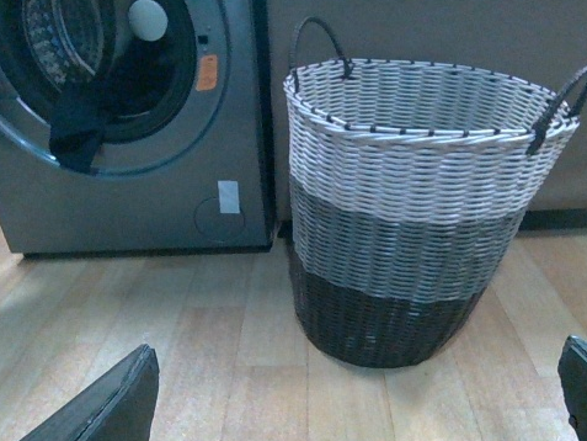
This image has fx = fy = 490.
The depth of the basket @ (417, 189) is 64.1cm.
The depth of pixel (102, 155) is 97.2cm.
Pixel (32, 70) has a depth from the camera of 91.1cm.
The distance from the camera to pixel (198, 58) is 89.1cm.
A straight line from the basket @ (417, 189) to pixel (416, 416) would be 35.1cm long.
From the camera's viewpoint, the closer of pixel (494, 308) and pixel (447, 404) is pixel (447, 404).
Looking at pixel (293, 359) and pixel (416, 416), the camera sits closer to pixel (416, 416).
